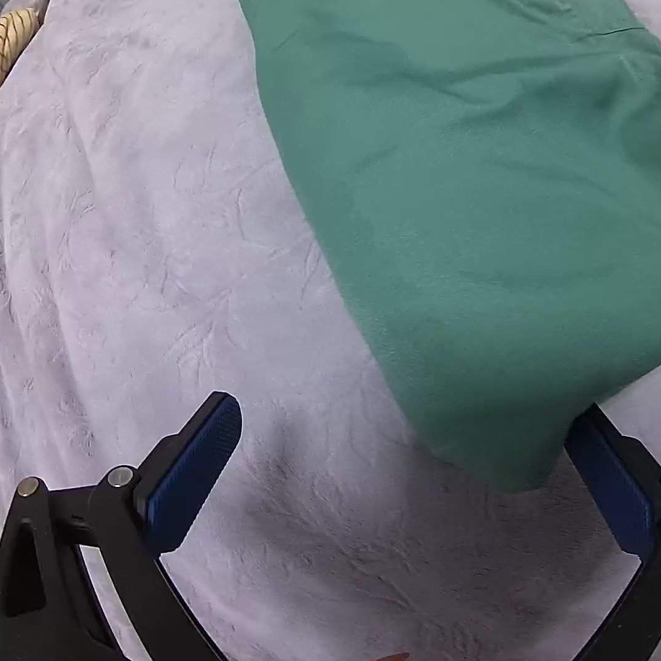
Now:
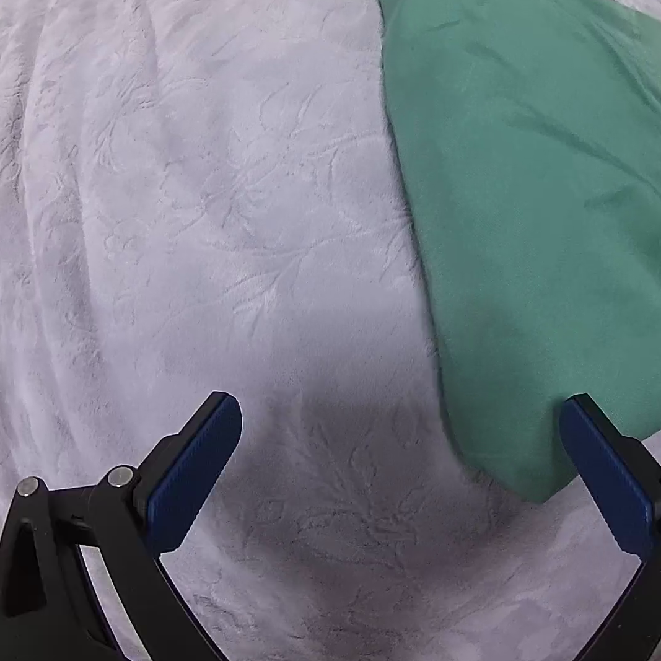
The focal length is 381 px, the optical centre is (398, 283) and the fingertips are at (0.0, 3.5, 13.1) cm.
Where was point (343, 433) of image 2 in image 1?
[300, 462]
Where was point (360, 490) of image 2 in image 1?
[329, 520]
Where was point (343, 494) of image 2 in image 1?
[314, 526]
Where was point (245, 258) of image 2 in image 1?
[183, 313]
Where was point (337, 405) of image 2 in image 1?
[287, 434]
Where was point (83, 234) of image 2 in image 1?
[62, 334]
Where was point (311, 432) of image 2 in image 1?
[267, 466]
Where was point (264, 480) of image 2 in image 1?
[240, 523]
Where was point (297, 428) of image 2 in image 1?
[254, 465]
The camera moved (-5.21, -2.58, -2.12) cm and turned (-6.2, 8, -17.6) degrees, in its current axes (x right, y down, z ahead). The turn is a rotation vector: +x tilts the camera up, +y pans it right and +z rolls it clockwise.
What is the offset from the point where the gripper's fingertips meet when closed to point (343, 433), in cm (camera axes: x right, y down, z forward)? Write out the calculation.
In image 1: (300, 462)
Lens distortion: too large to triangulate
Estimated depth ≈ 14.9 cm
Right of the camera ≈ -2.3 cm
Down from the camera ≈ 6.2 cm
Offset = (right, down, depth) − fingertips = (-2.3, 6.2, 14.9) − (0.0, 3.5, 13.1) = (-2.3, 2.7, 1.8) cm
Is that point where the fingertips would close? no
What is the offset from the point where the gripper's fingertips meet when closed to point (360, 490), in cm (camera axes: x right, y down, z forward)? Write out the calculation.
In image 1: (329, 520)
Lens distortion: too large to triangulate
Estimated depth ≈ 14.2 cm
Right of the camera ≈ -1.6 cm
Down from the camera ≈ 8.7 cm
Offset = (right, down, depth) − fingertips = (-1.6, 8.7, 14.2) − (0.0, 3.5, 13.1) = (-1.6, 5.2, 1.1) cm
Is that point where the fingertips would close? no
